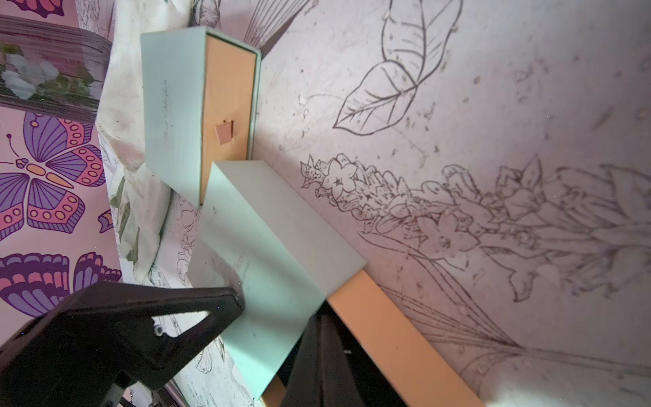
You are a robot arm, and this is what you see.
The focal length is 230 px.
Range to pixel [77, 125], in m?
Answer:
~0.453 meters
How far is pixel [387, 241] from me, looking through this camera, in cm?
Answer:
~10.7 centimeters
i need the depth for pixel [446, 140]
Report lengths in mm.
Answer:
~88 millimeters
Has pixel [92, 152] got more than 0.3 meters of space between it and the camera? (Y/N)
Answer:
Y
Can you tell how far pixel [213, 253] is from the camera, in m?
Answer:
~0.136 meters
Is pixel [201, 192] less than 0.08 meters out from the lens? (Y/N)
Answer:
N
